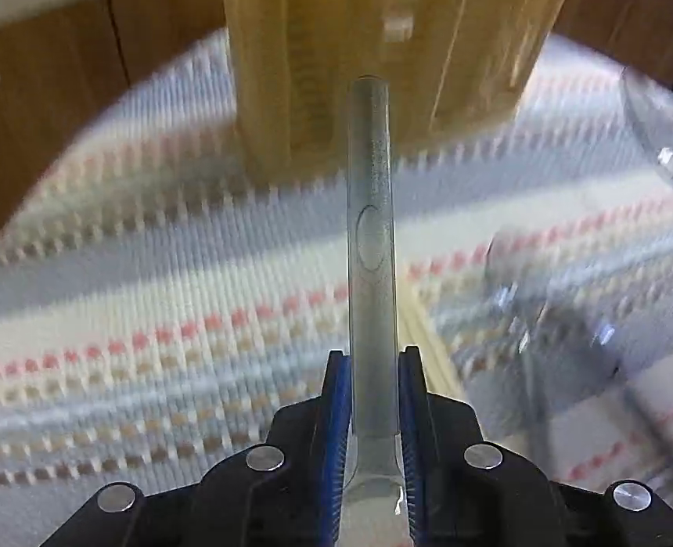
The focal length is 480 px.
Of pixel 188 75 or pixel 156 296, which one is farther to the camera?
pixel 188 75

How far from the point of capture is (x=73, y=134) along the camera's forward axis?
38.1 centimetres

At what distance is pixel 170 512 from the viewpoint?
6.9cm

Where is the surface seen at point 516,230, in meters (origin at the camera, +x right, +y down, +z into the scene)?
(0.101, -0.024, 0.255)

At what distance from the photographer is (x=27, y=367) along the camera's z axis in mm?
203

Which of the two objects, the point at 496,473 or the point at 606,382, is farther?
the point at 606,382

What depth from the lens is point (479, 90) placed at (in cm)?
25.8

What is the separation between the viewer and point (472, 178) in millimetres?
272

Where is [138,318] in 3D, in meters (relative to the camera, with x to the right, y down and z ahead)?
(-0.097, 0.023, 0.220)

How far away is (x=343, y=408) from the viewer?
3.83 inches

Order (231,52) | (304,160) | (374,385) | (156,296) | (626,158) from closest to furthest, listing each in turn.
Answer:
(374,385) → (231,52) → (156,296) → (304,160) → (626,158)

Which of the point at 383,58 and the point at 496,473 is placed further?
the point at 383,58

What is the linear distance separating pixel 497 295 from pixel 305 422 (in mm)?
169

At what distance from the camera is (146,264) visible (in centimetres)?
23.5

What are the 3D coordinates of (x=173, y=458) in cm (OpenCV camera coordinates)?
(-7.2, 8.0, 19.0)

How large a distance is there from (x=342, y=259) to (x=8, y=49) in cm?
31.2

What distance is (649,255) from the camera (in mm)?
252

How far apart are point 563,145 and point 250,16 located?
22.5 cm

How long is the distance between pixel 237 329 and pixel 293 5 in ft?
0.473

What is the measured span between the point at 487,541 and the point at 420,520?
0.037 feet

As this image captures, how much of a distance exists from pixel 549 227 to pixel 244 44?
0.192m

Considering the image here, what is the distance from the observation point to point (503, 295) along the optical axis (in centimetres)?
23.5

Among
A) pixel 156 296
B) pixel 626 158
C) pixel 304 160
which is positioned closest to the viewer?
pixel 156 296
